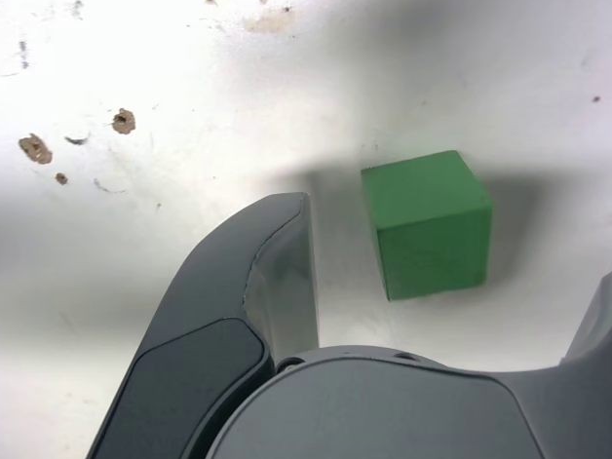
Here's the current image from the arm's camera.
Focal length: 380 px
Q: From where this photo was taken, how far away is the point at column 443, row 324? [metres] Round it. Format: JSON
A: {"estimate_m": 0.23}
Q: What distance is the point at column 51, row 109 from the camera at? [metres] Round it. Format: JSON
A: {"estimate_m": 0.14}
Q: For this photo, is the point at column 595, row 39 or the point at column 600, row 209 closer to the camera? Format: JSON
A: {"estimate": "point at column 595, row 39"}
Q: Distance of the point at column 518, row 80 from the lens? [metres] Round it. Format: JSON
A: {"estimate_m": 0.14}
